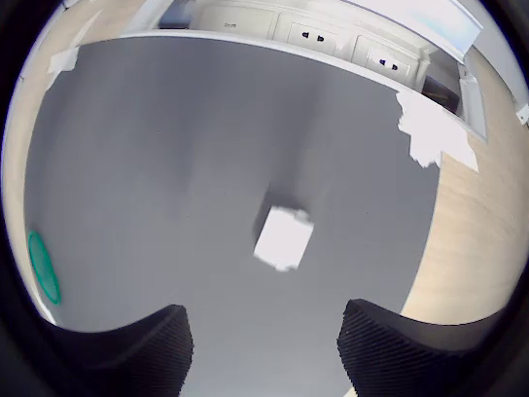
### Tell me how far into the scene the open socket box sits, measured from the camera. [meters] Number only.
0.248

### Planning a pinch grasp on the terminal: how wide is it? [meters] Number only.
0.025

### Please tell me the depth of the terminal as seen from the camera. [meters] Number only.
0.137

